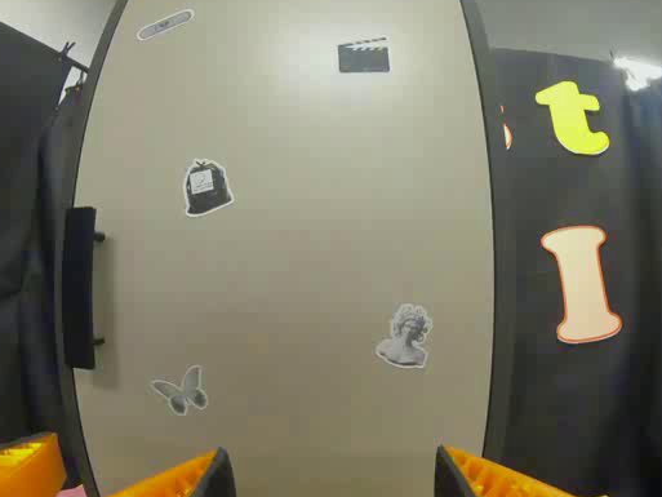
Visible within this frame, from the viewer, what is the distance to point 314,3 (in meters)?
0.341

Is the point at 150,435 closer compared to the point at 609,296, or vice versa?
the point at 150,435

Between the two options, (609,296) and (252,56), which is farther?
(609,296)

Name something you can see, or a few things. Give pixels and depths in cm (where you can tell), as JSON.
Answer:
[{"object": "bust", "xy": [407, 334]}, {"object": "handle", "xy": [80, 289]}, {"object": "clapperboard", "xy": [365, 54], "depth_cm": 32.7}]

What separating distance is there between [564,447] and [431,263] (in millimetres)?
719

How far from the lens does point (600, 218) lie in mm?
717

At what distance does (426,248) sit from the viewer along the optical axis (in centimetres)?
30.2

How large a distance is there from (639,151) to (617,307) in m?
0.405

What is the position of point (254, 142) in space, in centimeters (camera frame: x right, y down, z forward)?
(-6.4, -10.1, 33.1)

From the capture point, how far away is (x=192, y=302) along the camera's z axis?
1.040 feet

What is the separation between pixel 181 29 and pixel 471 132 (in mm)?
314

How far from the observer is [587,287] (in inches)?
27.70

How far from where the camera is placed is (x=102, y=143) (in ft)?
1.119

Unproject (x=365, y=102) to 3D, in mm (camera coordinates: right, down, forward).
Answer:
(29, -139, 324)

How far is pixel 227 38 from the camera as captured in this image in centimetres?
35.0

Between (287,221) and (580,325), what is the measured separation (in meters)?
0.680

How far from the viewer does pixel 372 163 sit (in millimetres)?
317
